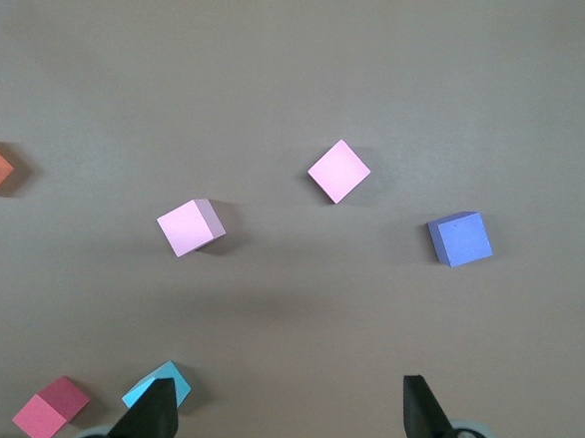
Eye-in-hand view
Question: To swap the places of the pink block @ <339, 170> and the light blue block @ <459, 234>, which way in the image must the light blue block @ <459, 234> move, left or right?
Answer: Left

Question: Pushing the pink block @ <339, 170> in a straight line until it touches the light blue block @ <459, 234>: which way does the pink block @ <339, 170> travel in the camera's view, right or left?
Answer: Right

